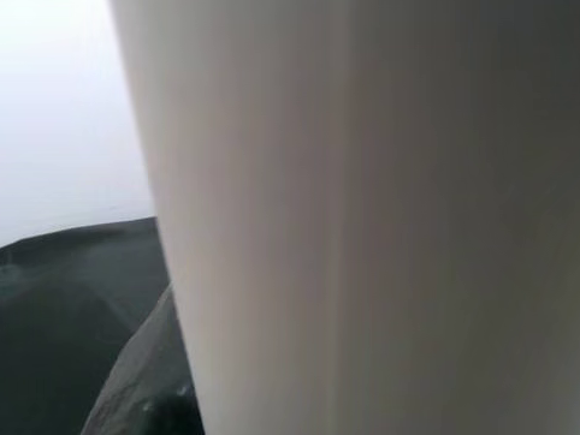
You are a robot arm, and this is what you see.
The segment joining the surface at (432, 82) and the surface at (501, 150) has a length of eight millimetres.
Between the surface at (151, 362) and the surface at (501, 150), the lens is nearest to the surface at (501, 150).
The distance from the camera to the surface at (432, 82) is thirty-eight millimetres.
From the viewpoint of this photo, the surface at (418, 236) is forty-five millimetres away.
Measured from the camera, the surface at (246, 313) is fifty-three millimetres away.
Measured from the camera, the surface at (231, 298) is fifty-four millimetres away.
